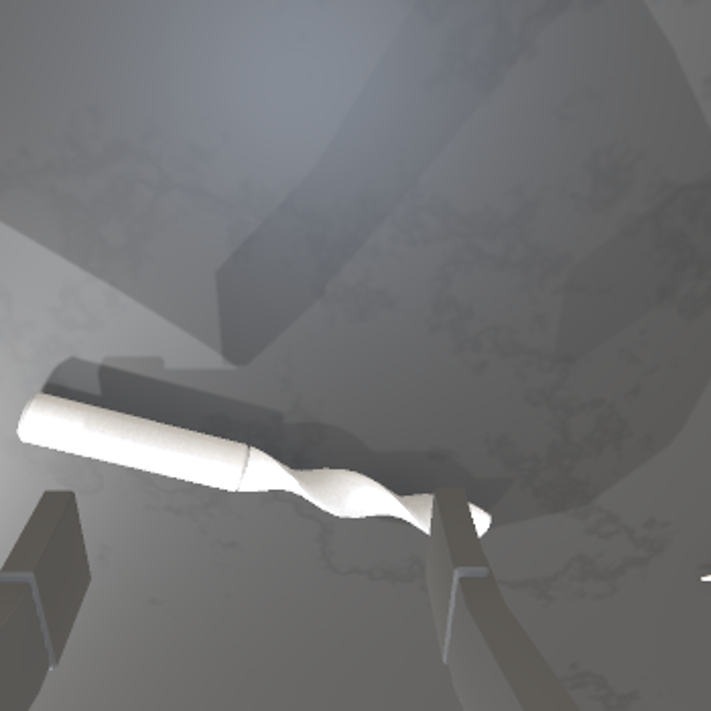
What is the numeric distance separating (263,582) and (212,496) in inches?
1.26

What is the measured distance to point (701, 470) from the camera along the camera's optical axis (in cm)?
16.2

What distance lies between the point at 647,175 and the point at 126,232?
4.07 inches

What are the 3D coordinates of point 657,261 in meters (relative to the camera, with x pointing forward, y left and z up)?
(0.130, -0.063, 0.020)

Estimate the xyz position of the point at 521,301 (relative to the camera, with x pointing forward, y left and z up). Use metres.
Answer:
(0.133, -0.035, 0.012)

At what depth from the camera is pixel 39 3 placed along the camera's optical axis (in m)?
0.096

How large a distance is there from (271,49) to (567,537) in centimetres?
14.0

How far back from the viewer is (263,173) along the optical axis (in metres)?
0.115

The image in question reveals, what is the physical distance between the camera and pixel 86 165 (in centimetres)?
11.1

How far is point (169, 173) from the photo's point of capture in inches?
4.46

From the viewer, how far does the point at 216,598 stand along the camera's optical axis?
0.572 feet

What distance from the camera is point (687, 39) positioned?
10.7cm

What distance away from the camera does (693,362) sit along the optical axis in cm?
14.4

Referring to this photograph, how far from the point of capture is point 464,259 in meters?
0.127

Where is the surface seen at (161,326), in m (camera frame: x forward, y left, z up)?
(0.130, 0.042, 0.007)
